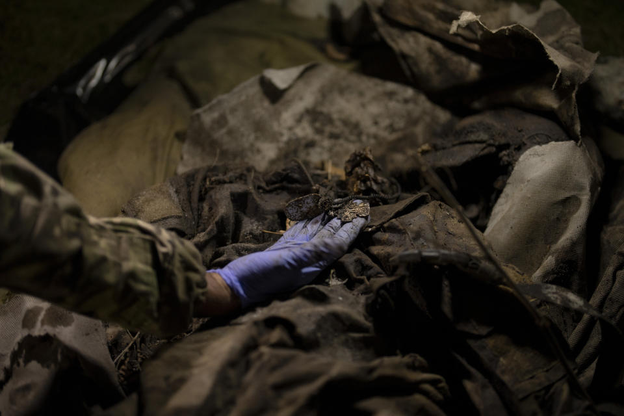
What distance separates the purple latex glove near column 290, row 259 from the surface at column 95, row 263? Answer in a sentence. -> The Euclidean distance from the purple latex glove near column 290, row 259 to the surface at column 95, row 263 measures 23cm.
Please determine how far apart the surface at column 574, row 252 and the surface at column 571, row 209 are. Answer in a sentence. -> Going straight from the surface at column 574, row 252 to the surface at column 571, row 209 covers 7cm.
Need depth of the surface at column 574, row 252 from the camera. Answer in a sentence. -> The distance from the camera to the surface at column 574, row 252 is 74cm.
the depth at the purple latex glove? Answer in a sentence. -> From the viewpoint of this photo, the purple latex glove is 63cm away.
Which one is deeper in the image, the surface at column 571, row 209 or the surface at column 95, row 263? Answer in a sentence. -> Of the surface at column 95, row 263 and the surface at column 571, row 209, the one sitting further away is the surface at column 571, row 209.
